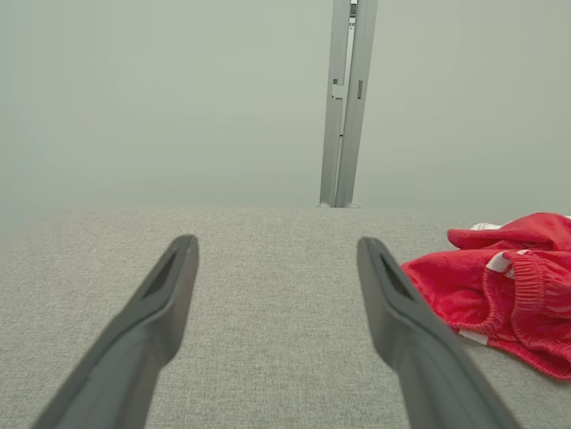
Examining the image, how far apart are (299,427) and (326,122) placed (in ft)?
2.180

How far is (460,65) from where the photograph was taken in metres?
0.771

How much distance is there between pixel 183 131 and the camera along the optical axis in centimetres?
79.8

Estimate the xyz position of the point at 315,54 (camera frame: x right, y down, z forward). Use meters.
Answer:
(0.057, -0.307, 0.752)

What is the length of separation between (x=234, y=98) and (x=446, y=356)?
2.508 feet

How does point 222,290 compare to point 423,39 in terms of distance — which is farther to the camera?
point 423,39

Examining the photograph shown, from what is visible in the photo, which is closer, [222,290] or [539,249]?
[539,249]

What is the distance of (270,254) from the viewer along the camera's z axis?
40.4 centimetres

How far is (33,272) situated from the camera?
14.70 inches

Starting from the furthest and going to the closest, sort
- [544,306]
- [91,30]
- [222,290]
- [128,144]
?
[128,144] → [91,30] → [222,290] → [544,306]

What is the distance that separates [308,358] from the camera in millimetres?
278

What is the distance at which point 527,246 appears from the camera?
0.305 m

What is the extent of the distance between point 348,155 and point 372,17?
0.859ft

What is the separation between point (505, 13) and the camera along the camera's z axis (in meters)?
0.736

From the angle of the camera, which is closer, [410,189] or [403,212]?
[403,212]

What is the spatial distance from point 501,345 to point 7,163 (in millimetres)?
942

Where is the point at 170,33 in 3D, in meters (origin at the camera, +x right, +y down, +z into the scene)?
(-0.215, -0.340, 0.721)

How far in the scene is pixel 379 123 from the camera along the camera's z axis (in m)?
0.813

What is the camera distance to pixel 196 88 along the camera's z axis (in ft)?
2.509

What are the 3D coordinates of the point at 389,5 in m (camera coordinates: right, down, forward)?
(0.189, -0.381, 0.723)

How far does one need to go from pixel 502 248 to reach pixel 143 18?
2.306 feet

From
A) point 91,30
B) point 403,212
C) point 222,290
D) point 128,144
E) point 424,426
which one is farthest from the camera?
point 128,144

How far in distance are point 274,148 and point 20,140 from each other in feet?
1.767
